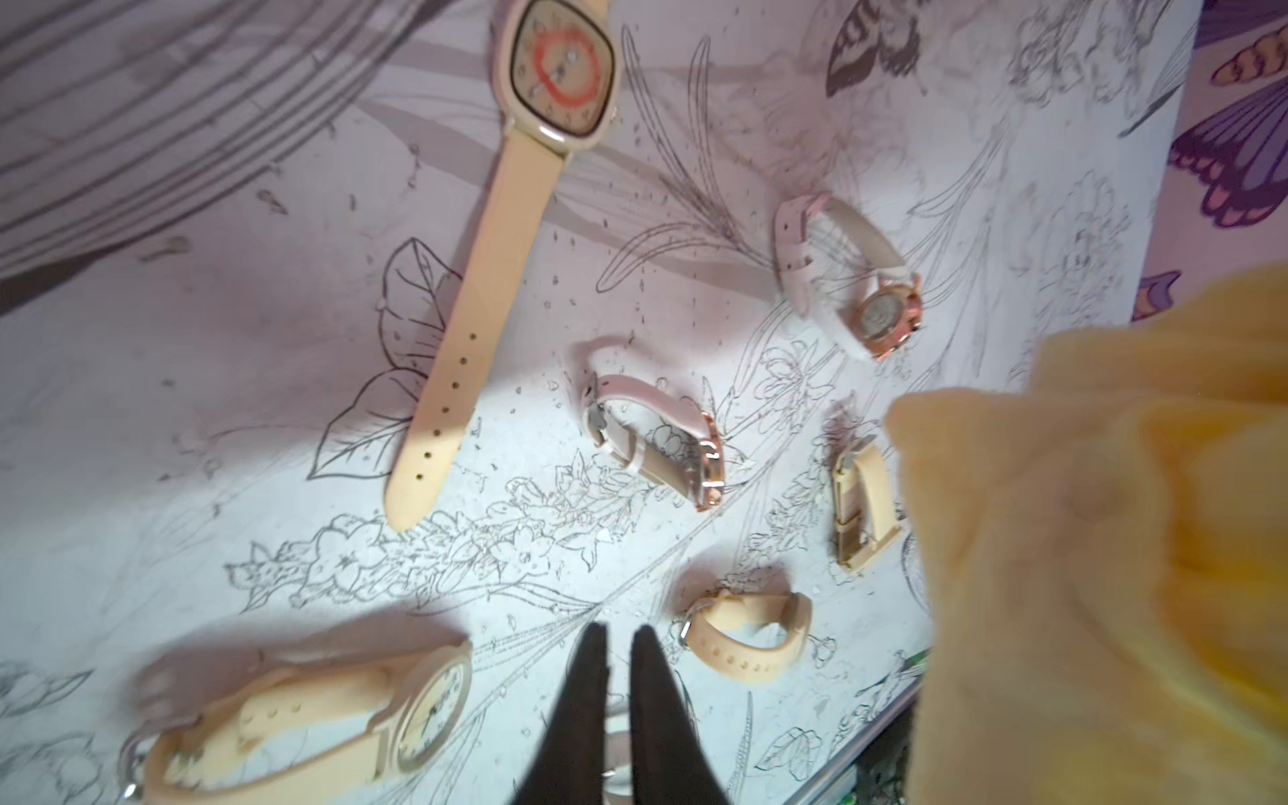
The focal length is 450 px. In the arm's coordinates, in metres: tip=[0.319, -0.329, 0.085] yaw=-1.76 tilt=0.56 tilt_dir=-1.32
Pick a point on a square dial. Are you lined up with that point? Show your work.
Square dial: at (563, 70)
Spot straight below the gripper: (520, 508)
Gap right in the picture ≈ 0.015 m
Gap up in the picture ≈ 0.122 m
Picture right, in the arm's axes = (cos(yaw), sin(yaw)) = (cos(-1.76), sin(-1.76)) = (-0.188, -0.982)
Picture up, in the arm's axes = (-sin(yaw), cos(yaw)) = (0.982, -0.188)
Move = gap right × picture right + gap up × picture up = 0.015 × (-0.188, -0.982) + 0.122 × (0.982, -0.188) = (0.117, -0.038) m
Goal = tip + move = (0.319, -0.329) + (0.117, -0.038) = (0.436, -0.367) m
Length of the move = √(0.117² + (-0.038)²) = 0.123 m
Lined up (within 0.02 m)? 0.123 ≥ 0.02, so no
